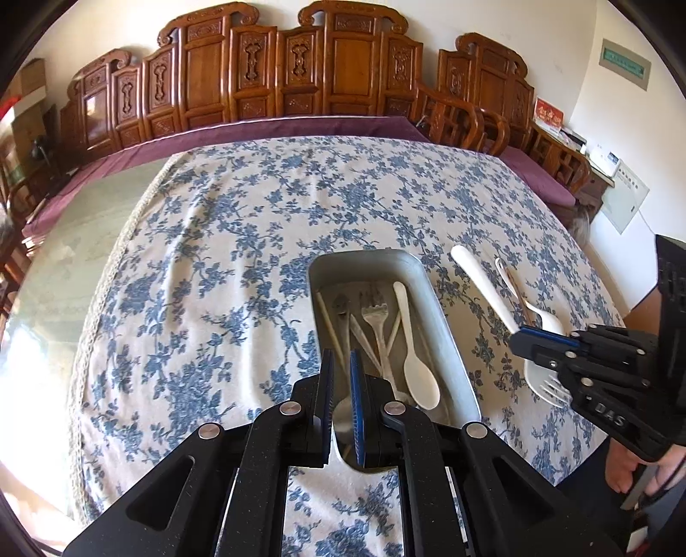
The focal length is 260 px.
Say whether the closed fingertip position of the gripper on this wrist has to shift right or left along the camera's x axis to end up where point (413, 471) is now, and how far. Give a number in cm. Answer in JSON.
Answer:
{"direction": "right", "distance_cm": 1.8}

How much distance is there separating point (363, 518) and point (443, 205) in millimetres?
487

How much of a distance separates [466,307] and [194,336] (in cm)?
33.0

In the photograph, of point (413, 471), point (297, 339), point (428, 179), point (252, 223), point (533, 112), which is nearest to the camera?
point (413, 471)

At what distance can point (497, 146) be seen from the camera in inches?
28.75

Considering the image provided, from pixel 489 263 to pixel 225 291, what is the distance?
0.38 meters

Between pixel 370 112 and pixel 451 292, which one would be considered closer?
pixel 451 292

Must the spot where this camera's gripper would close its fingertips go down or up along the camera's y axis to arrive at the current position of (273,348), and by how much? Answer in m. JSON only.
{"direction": "down", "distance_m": 0.024}

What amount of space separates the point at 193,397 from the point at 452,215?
18.50 inches

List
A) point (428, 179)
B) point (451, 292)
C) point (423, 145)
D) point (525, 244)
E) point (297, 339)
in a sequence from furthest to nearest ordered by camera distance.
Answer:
point (423, 145), point (428, 179), point (525, 244), point (451, 292), point (297, 339)

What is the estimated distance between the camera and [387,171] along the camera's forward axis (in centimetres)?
50.4

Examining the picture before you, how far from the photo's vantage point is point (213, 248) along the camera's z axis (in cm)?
33.6

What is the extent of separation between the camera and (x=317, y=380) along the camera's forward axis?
0.10 metres

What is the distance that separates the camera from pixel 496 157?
763 mm

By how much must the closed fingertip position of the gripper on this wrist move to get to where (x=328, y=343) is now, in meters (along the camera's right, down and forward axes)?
(-0.014, 0.019, 0.135)

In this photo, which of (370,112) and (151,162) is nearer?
(151,162)

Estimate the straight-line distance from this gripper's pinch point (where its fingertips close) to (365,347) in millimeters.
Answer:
133

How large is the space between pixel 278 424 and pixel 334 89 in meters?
1.34

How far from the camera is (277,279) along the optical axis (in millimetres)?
313

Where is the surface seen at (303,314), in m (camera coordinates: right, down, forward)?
(-0.043, 0.025, 0.288)

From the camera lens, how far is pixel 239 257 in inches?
12.92

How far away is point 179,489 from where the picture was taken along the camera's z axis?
45 mm

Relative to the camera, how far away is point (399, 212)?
0.41 metres

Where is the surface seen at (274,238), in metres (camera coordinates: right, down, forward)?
(-0.095, -0.075, 0.356)

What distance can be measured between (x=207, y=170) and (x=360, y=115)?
36.97 inches

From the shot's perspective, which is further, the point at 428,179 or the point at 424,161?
the point at 424,161

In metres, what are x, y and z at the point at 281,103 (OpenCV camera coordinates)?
(-0.288, -0.882, 0.982)
